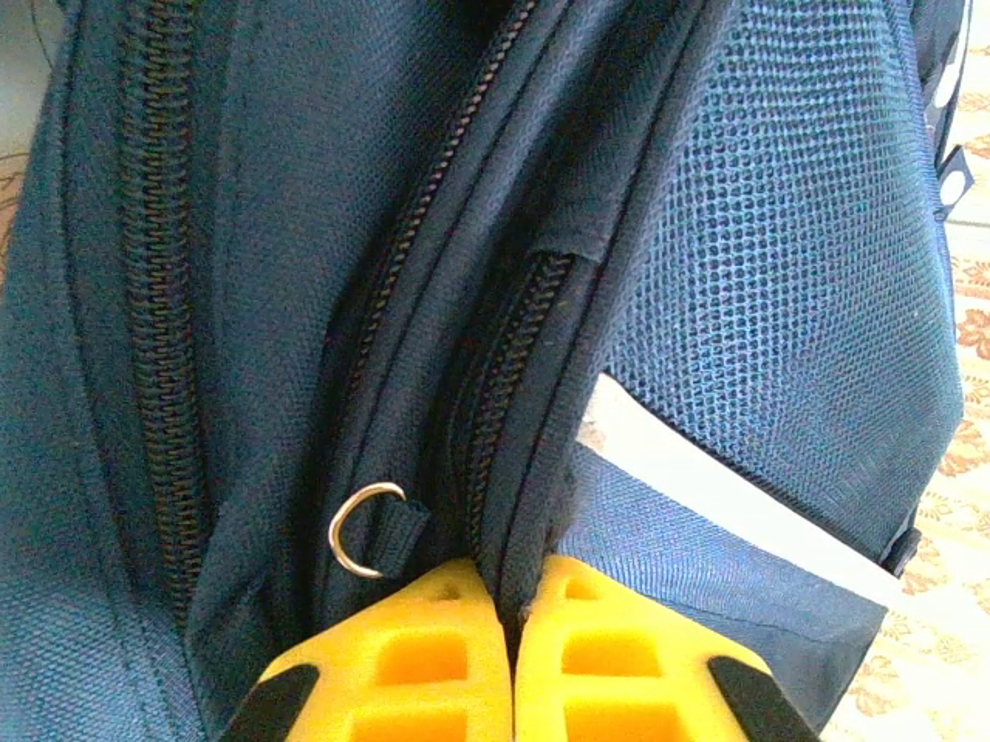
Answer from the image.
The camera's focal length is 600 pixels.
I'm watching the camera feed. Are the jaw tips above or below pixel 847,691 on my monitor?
The jaw tips appear above pixel 847,691 in the photo.
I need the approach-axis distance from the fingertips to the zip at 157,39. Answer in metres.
About 0.008 m, forward only.
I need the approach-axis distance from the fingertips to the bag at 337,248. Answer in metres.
About 0.013 m, forward only.
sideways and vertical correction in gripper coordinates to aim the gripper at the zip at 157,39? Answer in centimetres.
The in-plane displacement from the gripper axis to the zip at 157,39 amounts to 4.1 cm to the left and 7.6 cm up.
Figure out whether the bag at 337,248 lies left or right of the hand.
Hmm, left.
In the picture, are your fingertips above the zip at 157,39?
No.
